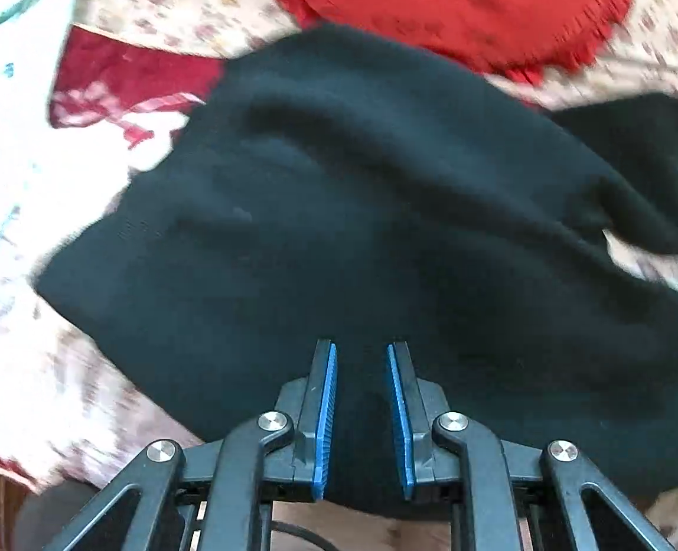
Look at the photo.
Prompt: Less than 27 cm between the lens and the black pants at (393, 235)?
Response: yes

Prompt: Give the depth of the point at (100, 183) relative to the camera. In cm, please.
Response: approx. 20.5 cm

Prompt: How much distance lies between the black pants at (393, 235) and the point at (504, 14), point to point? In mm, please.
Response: approx. 300 mm

